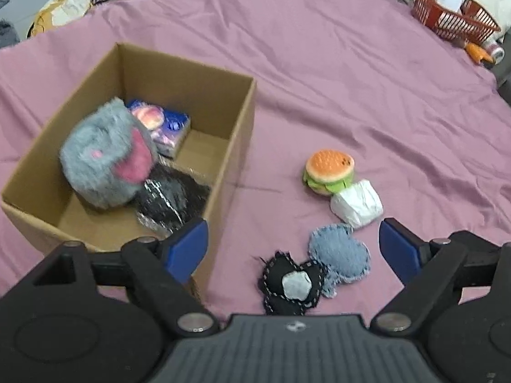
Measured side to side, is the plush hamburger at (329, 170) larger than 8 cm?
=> no
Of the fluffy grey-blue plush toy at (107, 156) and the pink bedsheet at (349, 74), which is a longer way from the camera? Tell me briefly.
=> The pink bedsheet is the farther one.
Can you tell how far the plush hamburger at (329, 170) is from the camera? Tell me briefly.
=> I'd estimate 31.9 cm.
